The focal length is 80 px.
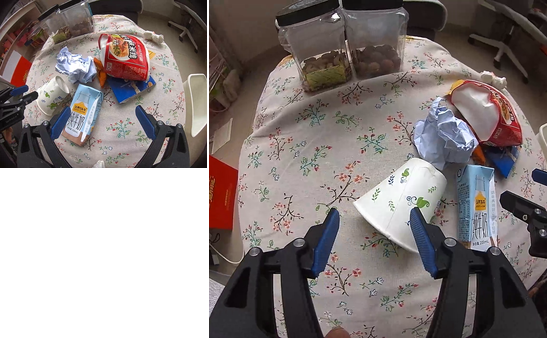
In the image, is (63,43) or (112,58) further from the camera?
(63,43)

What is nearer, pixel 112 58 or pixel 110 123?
pixel 112 58

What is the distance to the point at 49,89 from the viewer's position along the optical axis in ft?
0.46

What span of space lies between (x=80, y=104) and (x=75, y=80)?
0.06 m

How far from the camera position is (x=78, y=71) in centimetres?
14.1

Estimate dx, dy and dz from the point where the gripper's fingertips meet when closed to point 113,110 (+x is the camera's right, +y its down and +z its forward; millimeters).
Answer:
(19, 18, 31)

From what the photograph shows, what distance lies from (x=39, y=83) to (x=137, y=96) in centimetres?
31.5

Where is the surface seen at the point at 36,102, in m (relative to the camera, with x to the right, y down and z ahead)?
(-0.234, 0.064, 0.198)

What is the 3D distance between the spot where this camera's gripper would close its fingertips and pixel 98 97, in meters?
0.03

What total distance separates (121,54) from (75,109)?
0.423 feet

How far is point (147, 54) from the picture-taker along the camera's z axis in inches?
5.12

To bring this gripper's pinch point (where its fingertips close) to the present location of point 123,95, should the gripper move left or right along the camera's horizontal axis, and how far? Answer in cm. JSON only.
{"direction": "right", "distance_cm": 3.7}

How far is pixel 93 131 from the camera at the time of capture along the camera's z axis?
0.15m

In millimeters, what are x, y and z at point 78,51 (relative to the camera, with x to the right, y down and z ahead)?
(-81, -105, 232)

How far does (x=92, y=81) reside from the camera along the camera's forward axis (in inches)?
7.41

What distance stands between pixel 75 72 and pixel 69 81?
0.07 metres

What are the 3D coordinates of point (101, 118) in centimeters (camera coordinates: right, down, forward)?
(-0.5, 7.3, 15.9)

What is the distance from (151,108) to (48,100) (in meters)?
0.23

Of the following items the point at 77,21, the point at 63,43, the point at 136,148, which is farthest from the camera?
the point at 63,43

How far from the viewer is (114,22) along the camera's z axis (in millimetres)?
252

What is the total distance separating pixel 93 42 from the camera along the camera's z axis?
0.23 metres

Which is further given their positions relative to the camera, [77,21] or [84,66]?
[77,21]

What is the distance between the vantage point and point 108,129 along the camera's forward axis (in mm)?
148

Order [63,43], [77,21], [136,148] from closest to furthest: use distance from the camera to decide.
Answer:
[136,148] → [77,21] → [63,43]

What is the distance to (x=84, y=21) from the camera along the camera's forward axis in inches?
8.16

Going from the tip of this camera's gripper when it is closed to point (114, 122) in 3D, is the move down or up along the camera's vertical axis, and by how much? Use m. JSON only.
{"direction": "down", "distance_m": 0.042}

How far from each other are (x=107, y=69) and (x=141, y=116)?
0.10m
